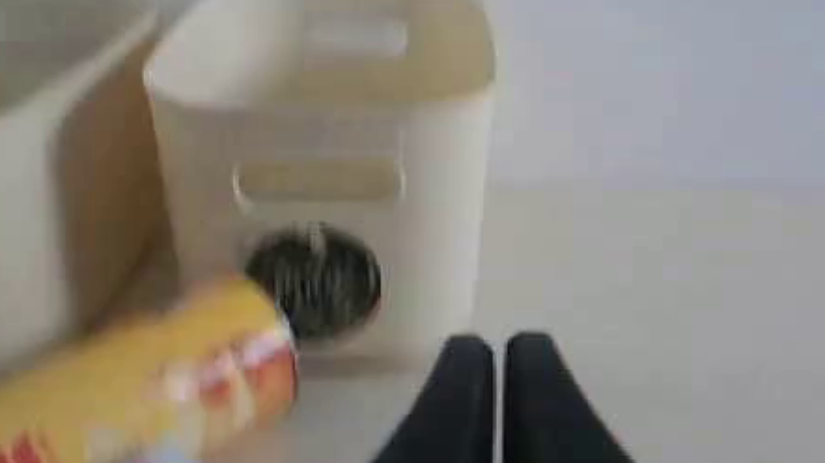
[request] Lateral shift needed to align the end effector with the yellow chip can seen at (101,413)? [centimeters] No need to be exact.
[reply] left: 16
[request] Do I correct left or right to get aligned with the circle bin seen at (318,155)?
[reply] left
[request] In the approach direction, what's the distance between the fingertips and the circle bin seen at (318,155)? [centimeters] No need to be exact. Number only.
[reply] 30
[request] Along the direction of approach, how far does the yellow chip can seen at (101,413) lie ahead of the tips? [centimeters] No need to be exact. Number only.
[reply] 20
